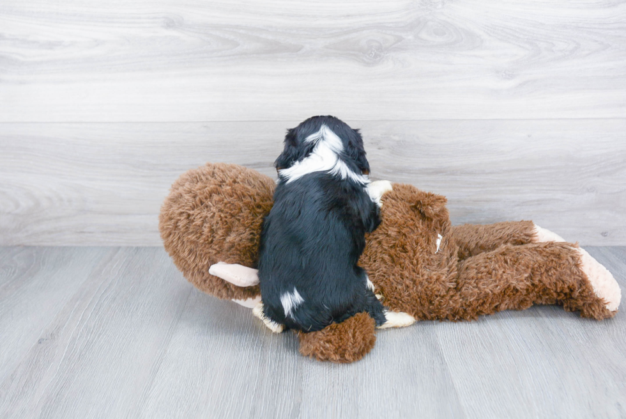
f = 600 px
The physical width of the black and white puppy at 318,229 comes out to 127 millimeters.
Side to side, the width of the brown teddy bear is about 219 millimeters.
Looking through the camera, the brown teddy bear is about 776 millimeters away.
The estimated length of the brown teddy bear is 591 millimeters.
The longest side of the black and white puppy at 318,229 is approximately 253 millimeters.
